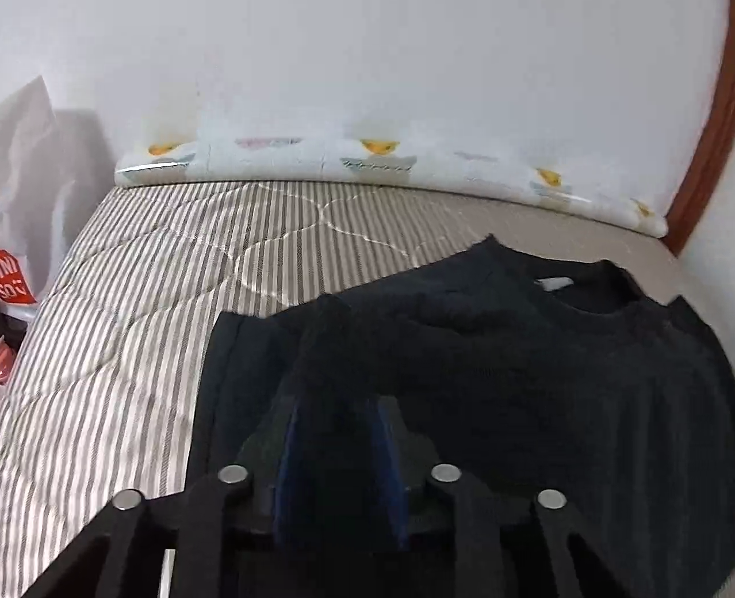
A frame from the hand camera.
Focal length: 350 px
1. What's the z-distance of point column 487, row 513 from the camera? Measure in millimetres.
61 mm
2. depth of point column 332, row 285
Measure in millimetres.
260 mm
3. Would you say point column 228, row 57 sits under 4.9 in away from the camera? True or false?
False
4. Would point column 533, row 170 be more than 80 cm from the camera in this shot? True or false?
False
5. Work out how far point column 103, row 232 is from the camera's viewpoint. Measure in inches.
10.3 in
